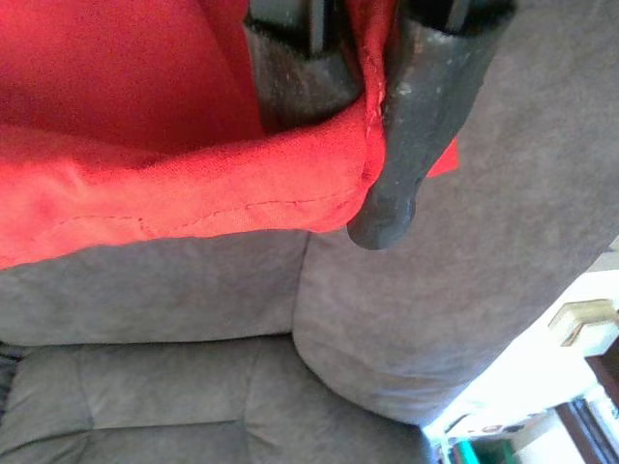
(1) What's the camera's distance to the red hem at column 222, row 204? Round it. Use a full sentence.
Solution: The red hem at column 222, row 204 is at a depth of 6 cm.
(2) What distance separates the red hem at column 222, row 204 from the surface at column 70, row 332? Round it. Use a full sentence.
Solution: Taking depth into account, the red hem at column 222, row 204 and the surface at column 70, row 332 are 64 cm apart.
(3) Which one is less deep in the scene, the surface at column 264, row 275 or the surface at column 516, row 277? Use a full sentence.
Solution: Looking at the surface at column 264, row 275 and the surface at column 516, row 277, what sits nearer the lens is the surface at column 516, row 277.
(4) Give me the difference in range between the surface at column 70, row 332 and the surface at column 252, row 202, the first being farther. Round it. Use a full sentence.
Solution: Along the optical axis, the surface at column 70, row 332 lies beyond the surface at column 252, row 202 by 51 cm.
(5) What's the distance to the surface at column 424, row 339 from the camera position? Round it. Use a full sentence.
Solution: The depth of the surface at column 424, row 339 is 44 cm.
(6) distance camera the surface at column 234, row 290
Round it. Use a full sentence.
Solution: The camera's distance to the surface at column 234, row 290 comes out to 53 cm.
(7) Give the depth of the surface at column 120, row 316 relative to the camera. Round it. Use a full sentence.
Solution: By my estimate, the surface at column 120, row 316 is 55 cm from the camera.
